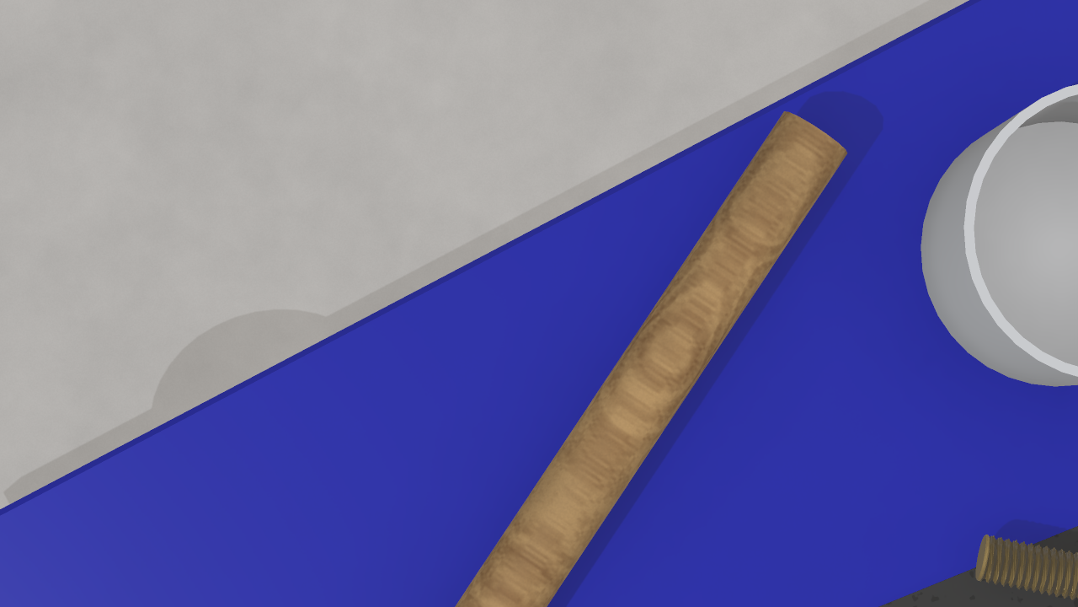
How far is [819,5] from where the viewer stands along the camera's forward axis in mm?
1695

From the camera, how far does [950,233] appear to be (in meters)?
0.981

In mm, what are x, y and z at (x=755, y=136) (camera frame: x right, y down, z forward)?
(72, -56, 1057)

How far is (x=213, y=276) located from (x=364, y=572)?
2.152 ft

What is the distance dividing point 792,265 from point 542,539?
0.125m

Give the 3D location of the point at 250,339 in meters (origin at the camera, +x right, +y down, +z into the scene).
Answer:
(-0.153, 0.019, 1.687)

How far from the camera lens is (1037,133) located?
1.053 m

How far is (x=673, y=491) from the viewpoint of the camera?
3.452ft

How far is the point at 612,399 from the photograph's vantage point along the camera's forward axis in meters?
1.029

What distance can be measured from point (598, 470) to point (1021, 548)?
141 mm

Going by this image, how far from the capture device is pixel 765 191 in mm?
1030

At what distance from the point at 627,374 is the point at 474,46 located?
0.685 meters

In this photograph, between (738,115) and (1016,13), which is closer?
(1016,13)

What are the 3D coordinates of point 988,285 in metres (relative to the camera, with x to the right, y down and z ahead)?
(0.149, -0.006, 1.051)

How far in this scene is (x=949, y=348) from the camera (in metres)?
1.054

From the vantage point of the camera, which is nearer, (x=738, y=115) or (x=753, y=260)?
(x=753, y=260)

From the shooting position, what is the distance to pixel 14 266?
5.539ft

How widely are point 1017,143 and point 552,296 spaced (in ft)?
0.533

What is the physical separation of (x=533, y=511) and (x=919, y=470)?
13.1cm

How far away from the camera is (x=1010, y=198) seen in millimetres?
1052
